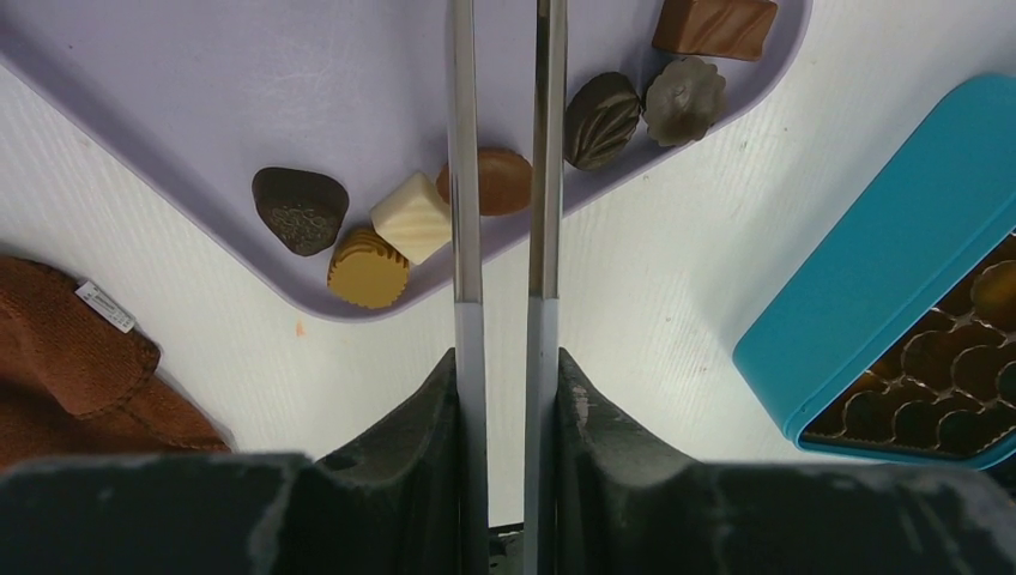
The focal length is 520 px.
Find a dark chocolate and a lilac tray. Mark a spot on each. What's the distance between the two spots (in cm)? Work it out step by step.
Dark chocolate: pixel (301, 200), depth ~ 18.0 cm
Lilac tray: pixel (221, 89), depth ~ 16.7 cm
Gap in the image plane ~ 4.0 cm
Depth gap = 18.0 - 16.7 = 1.3 cm
Distance = sqrt(gap in the image plane**2 + depth gap**2) = sqrt(4.0**2 + 1.3**2) = 4.2 cm
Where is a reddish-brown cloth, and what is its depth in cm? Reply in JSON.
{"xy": [86, 400], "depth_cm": 20.9}
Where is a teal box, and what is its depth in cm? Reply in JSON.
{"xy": [929, 218], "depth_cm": 21.5}
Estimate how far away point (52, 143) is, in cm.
16.8
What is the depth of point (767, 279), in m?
0.270
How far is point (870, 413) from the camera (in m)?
0.286
